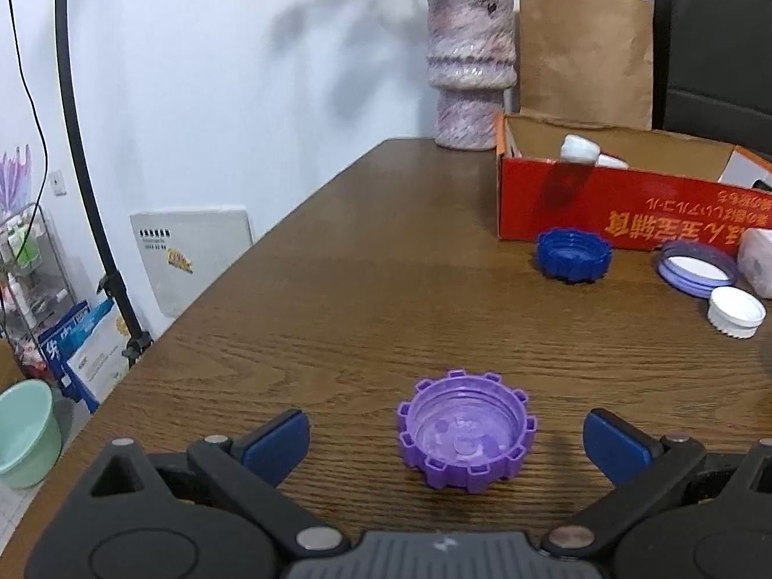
> What does the purple ridged cap at (466, 436) measure across, in mm?
53
> As seen in the photo, which lies farther from the camera: the wooden table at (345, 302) or the purple ridged cap at (466, 436)?
wooden table
> What's the distance from my viewpoint to the white cap at (735, 312), in mm?
230
